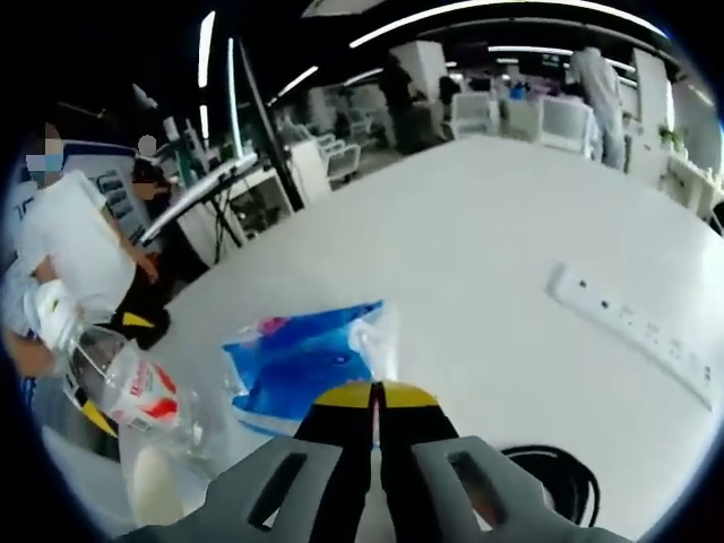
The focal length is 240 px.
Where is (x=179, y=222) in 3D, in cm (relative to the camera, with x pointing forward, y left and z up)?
(118.7, 130.9, 35.8)

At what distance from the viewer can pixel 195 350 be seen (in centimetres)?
23.5

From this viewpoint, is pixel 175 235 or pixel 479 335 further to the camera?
pixel 175 235

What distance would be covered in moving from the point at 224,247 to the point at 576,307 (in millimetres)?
1807

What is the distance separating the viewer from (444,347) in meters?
0.18

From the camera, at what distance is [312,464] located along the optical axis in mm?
46

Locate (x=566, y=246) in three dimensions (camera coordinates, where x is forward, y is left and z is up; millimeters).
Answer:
(216, -227, 35)

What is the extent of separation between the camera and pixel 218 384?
19.2cm

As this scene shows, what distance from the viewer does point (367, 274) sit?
26.4 cm

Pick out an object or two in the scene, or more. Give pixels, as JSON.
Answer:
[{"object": "white power strip", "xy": [634, 335]}, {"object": "white shirt", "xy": [68, 260]}, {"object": "black cable coil", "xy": [568, 481]}]

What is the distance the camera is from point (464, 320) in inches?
7.43

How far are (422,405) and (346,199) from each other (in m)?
0.42

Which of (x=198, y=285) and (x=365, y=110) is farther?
(x=365, y=110)

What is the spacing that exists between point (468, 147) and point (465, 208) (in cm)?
38.5

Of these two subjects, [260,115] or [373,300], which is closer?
[373,300]

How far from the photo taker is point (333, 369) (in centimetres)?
15.2

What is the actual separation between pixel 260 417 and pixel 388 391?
14.0cm

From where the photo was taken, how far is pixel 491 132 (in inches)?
89.07
